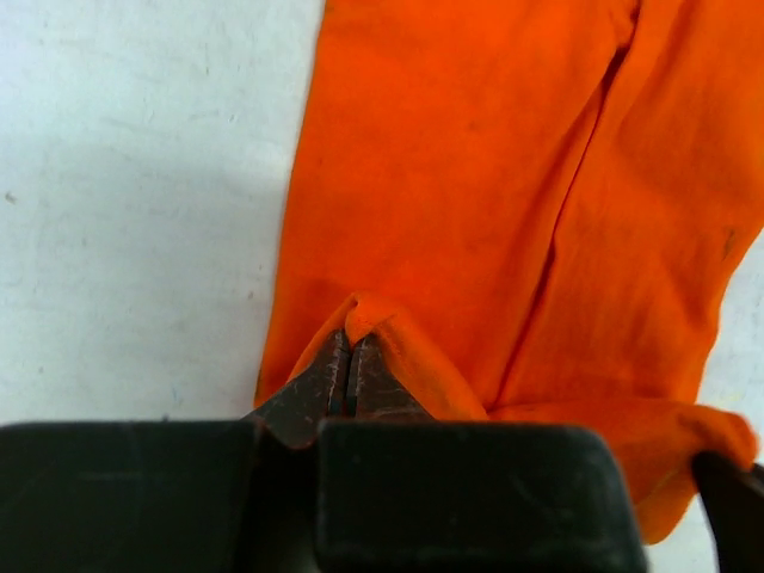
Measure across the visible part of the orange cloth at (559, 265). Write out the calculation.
Actual size ≈ 20.2 cm
Edges: (280, 257), (731, 271)
Size in the image = √((731 - 280)² + (271 - 257)²) = 451 px
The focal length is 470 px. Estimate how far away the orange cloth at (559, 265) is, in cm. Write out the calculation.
Depth = focal length · actual size / size in the image = 470 · 20.2 / 451 = 21.1 cm
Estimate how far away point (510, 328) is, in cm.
20.5
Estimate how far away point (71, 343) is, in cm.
18.6
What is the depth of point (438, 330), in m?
0.202
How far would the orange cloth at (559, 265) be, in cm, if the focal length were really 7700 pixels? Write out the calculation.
Depth = focal length · actual size / size in the image = 7700 · 20.2 / 451 = 344.9 cm
